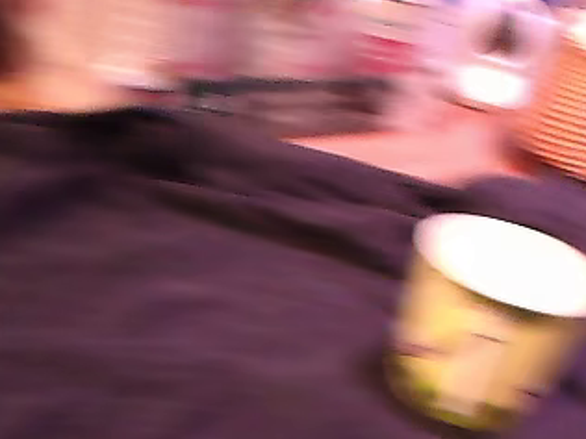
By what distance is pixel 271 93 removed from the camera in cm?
66.0

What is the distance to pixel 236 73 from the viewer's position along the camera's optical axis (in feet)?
2.084

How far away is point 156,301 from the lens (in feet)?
1.447

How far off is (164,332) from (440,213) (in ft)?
0.748

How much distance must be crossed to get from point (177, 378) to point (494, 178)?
0.291 meters

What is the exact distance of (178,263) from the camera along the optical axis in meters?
0.476

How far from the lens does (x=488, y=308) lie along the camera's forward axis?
360 mm

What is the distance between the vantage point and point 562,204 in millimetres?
555

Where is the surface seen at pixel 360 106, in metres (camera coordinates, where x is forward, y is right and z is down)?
(0.720, 0.058, -0.096)

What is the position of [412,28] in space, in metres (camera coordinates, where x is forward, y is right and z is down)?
(0.717, 0.102, -0.161)

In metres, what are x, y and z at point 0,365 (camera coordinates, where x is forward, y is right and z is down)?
(0.375, -0.125, 0.064)

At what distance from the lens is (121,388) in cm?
37.5

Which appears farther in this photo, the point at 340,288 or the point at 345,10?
the point at 345,10

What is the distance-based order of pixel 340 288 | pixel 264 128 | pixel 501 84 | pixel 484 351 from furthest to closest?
pixel 501 84 → pixel 264 128 → pixel 340 288 → pixel 484 351

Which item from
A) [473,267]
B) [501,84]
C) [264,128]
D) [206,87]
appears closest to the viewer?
[473,267]

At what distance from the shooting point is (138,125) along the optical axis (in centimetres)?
53.2

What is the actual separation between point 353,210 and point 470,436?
0.183 m

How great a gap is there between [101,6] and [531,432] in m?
0.391

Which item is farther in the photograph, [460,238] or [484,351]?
[460,238]

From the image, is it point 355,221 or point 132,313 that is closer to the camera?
point 132,313

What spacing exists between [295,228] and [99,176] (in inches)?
4.83

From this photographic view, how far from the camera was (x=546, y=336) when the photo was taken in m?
0.368

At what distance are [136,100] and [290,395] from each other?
0.933 ft
